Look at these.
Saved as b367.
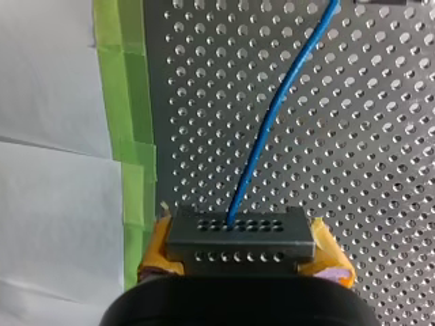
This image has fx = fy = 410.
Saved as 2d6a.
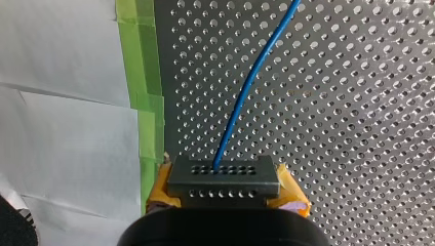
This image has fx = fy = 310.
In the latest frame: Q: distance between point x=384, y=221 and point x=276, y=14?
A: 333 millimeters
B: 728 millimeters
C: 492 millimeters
A
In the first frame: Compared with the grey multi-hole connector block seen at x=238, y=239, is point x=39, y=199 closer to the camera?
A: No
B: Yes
A
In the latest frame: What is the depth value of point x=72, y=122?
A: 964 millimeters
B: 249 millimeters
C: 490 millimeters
C
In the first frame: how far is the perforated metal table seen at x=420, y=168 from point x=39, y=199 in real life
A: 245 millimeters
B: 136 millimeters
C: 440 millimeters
C
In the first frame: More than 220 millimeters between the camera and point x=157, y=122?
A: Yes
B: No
A
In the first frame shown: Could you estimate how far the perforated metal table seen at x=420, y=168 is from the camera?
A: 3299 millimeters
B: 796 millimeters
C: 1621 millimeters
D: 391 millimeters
D
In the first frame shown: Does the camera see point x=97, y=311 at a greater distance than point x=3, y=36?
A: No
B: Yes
B
